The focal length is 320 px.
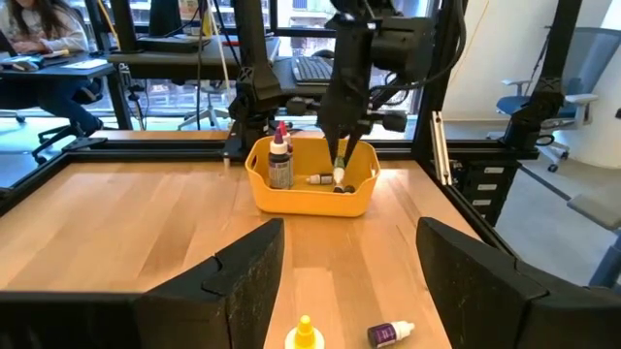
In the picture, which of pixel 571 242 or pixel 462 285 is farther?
pixel 571 242

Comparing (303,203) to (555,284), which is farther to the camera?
(303,203)

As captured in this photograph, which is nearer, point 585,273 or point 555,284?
point 555,284

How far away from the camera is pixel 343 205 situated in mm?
475

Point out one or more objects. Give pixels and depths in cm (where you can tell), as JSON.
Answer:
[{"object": "yellow bottle", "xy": [305, 335]}, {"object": "tray", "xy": [310, 198], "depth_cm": 46.9}]

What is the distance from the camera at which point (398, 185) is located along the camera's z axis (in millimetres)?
593

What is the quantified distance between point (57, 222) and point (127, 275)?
0.572 feet

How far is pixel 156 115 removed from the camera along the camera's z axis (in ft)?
9.649

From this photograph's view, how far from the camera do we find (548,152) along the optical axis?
2699 mm

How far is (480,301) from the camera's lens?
2.73 inches

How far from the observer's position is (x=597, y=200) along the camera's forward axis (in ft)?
2.187

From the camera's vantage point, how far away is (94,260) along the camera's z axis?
0.391m

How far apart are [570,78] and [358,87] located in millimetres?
3007

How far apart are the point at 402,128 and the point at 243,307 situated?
0.424 metres

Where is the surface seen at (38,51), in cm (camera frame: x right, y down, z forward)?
(-159.2, -72.8, 180.0)

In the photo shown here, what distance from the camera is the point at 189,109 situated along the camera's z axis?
307.9cm

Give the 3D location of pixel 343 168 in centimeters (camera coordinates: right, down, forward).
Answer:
(5.0, -1.6, 52.0)

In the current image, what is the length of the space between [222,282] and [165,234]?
0.429 metres
